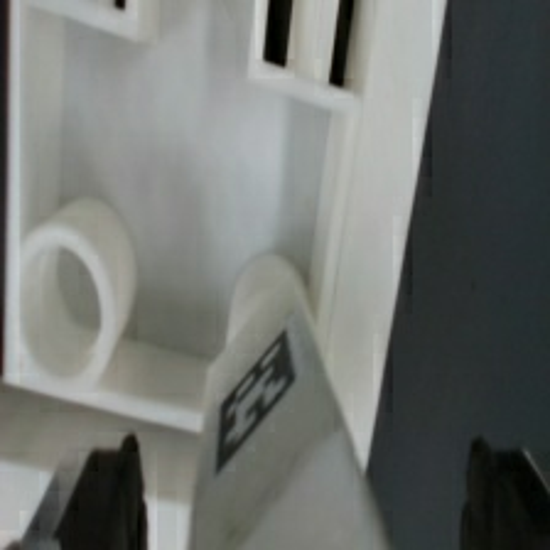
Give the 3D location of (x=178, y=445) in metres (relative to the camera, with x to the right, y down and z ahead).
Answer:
(-0.040, 0.039, 0.154)

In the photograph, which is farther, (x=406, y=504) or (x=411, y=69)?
(x=406, y=504)

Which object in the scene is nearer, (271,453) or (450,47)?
(271,453)

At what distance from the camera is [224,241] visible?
0.148 metres

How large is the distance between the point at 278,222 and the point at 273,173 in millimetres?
11

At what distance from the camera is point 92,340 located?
5.62 inches

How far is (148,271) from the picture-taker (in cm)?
14.8

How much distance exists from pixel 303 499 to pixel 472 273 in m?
0.123

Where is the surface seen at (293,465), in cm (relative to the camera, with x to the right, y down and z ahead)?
(0.2, 1.9, 6.7)

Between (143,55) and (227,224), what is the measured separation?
4.4 cm

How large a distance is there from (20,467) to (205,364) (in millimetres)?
66

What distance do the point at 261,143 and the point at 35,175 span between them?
75 mm

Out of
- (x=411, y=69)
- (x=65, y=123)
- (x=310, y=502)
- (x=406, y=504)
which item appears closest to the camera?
(x=310, y=502)

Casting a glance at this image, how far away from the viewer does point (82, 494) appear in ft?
0.228

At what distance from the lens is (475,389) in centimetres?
16.8

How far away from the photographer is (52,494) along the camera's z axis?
0.228ft

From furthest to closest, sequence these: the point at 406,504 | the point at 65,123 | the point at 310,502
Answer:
the point at 406,504 > the point at 65,123 > the point at 310,502

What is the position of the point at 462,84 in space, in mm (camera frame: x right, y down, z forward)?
(69, -40, 147)

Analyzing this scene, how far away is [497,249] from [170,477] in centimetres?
13.9

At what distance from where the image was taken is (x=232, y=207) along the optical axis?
14.7 cm

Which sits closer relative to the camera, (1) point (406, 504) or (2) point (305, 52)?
(2) point (305, 52)

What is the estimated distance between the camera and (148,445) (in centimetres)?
15.2

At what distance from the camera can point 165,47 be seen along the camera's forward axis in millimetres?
136
